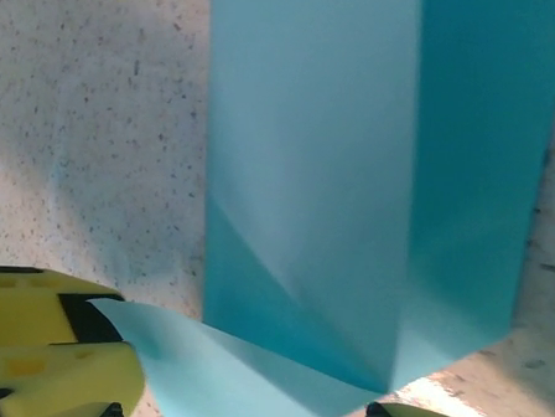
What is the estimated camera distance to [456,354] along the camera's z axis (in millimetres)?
98

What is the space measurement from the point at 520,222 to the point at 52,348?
0.110m

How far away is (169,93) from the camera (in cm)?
17.1

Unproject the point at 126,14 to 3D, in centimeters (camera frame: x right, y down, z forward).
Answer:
(-5.7, -7.3, 18.4)

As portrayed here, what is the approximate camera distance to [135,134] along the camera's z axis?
18.6 centimetres

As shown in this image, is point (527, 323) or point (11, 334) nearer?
point (527, 323)

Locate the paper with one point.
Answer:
(359, 166)

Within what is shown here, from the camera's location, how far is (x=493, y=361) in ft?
0.344

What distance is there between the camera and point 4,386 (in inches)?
3.88

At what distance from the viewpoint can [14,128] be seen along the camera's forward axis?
26.7 centimetres

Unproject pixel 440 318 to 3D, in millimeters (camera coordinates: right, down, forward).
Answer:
(31, 21, 95)

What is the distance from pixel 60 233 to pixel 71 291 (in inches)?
3.79

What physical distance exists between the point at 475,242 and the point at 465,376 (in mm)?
34

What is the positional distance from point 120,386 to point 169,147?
87 mm

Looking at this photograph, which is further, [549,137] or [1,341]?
[1,341]

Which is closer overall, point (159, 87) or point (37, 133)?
point (159, 87)

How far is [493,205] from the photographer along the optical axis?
9.5cm

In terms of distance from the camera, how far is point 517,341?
10.1cm
